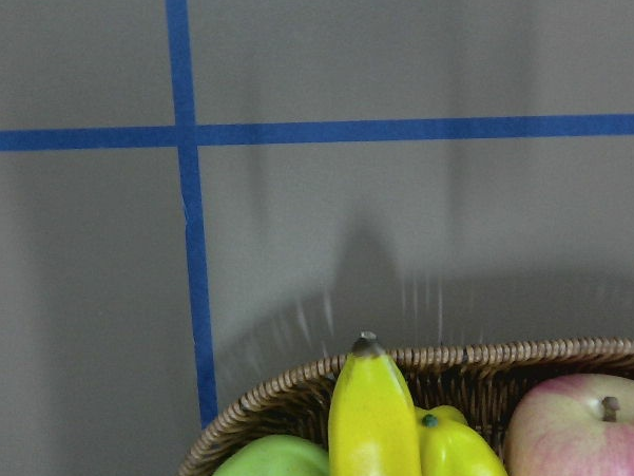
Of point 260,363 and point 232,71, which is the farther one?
point 260,363

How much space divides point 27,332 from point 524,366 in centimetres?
25.5

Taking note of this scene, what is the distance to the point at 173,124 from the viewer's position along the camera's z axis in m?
0.236

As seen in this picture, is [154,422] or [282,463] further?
[154,422]

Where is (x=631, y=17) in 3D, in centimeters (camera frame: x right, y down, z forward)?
(14.5, -10.2, 22.1)

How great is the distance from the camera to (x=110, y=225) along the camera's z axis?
248 millimetres

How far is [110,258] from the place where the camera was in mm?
251

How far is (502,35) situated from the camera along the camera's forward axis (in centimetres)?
22.4

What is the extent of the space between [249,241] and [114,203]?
7.0cm

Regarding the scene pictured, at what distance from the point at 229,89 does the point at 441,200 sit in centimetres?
11.6

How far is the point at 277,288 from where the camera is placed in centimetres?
25.3

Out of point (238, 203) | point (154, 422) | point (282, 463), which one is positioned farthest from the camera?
point (154, 422)

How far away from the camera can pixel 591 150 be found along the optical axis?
23.4 cm

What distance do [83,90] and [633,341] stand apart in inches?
10.84

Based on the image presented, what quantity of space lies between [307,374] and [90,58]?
17.9 centimetres

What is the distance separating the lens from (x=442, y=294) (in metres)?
0.252

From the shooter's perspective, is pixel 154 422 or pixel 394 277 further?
pixel 154 422

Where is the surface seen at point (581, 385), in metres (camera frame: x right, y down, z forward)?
(0.120, 0.067, 0.220)

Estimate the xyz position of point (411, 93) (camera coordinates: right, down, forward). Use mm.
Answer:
(45, -69, 230)

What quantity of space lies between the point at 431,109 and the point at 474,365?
12.2cm

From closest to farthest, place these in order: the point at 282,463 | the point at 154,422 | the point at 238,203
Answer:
the point at 282,463, the point at 238,203, the point at 154,422

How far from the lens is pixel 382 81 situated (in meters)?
0.230

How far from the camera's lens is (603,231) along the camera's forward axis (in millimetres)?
243
